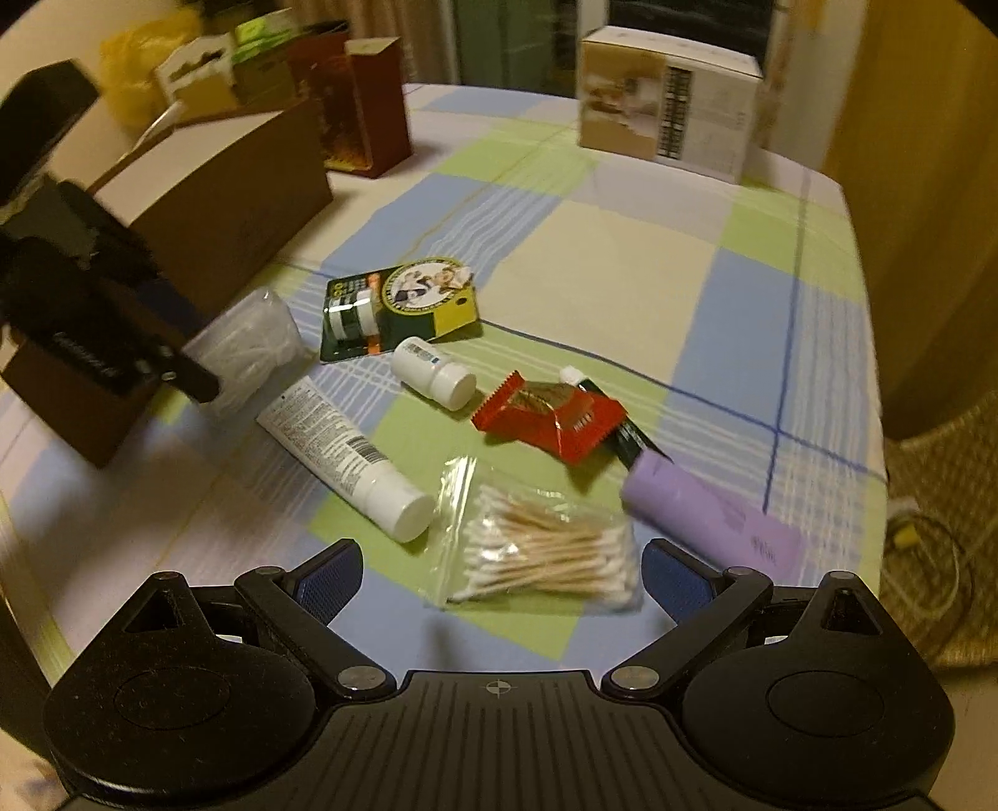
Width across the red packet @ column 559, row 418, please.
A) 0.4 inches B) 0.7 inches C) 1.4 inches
C
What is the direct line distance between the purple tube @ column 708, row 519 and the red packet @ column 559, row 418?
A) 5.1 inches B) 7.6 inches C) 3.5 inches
C
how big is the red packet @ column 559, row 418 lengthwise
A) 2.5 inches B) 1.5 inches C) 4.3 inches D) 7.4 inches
A
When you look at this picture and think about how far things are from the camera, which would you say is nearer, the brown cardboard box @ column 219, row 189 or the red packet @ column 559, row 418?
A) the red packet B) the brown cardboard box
A
